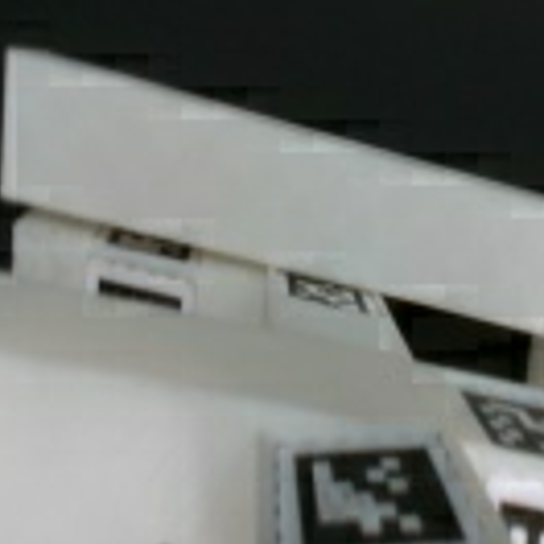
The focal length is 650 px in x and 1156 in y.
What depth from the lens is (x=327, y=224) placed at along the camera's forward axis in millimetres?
166

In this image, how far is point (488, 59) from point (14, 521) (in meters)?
0.149

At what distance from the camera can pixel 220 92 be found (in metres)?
0.193

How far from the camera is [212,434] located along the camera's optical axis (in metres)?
0.100

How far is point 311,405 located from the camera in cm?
10.2

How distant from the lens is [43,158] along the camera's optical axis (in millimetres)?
165

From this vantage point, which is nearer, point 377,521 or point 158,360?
point 377,521

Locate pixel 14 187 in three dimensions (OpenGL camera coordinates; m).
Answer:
(-0.061, 0.011, -0.165)

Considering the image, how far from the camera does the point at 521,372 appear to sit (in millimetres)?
200

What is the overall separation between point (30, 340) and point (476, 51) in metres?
0.139

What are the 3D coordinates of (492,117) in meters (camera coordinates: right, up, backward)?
(0.068, 0.027, -0.194)

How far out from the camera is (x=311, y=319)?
0.145 m

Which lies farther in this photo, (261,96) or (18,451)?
(261,96)

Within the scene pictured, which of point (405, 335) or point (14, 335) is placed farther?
point (405, 335)

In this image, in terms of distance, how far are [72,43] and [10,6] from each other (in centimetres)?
1.7

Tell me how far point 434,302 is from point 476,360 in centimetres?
3.9

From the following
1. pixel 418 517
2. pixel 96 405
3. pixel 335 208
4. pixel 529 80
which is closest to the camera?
pixel 418 517

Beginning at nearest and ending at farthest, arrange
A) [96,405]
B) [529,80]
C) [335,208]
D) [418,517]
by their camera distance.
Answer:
[418,517]
[96,405]
[335,208]
[529,80]

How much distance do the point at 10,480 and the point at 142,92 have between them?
0.248ft

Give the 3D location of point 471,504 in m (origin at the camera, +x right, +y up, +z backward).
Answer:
(0.025, -0.017, -0.081)

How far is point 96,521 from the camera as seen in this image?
101mm

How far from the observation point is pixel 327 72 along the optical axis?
0.632ft

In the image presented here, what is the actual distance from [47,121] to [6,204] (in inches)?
1.55
